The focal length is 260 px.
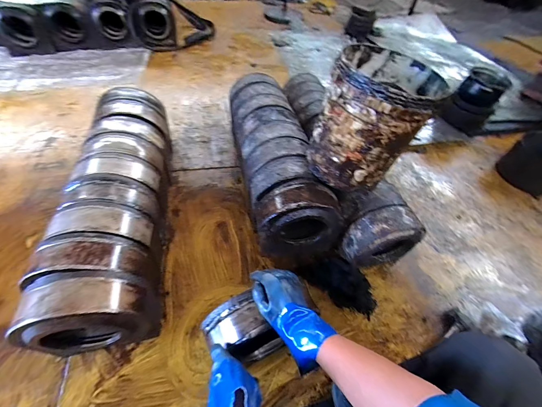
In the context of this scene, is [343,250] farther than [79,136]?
No

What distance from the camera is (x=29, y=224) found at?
101.7 cm

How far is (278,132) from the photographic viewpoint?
98.8cm

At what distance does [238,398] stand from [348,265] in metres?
0.617

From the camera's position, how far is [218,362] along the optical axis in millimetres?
488

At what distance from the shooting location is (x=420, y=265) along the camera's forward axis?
102.5 centimetres

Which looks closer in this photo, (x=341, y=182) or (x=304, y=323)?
(x=304, y=323)

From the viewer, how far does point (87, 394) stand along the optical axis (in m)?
0.696

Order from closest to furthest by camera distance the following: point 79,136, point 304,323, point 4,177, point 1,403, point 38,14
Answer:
point 304,323, point 1,403, point 4,177, point 79,136, point 38,14

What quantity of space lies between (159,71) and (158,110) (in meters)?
0.973

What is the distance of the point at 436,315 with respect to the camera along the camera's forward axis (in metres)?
0.920

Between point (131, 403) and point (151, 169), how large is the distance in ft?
2.263

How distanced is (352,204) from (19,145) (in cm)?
158.9

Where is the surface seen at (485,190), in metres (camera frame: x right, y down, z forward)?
(1.108, -0.066, 1.350)

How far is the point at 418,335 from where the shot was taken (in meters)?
0.863

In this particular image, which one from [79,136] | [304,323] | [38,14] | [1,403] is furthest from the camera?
[38,14]

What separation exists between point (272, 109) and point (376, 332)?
2.960ft

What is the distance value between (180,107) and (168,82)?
1.042ft

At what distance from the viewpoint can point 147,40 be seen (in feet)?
6.804

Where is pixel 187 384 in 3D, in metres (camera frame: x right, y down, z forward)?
(-0.233, 0.505, 0.727)

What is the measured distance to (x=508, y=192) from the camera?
4.555ft

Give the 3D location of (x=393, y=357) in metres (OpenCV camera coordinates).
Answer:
(0.378, 0.475, 0.808)

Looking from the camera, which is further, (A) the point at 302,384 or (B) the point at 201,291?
(B) the point at 201,291
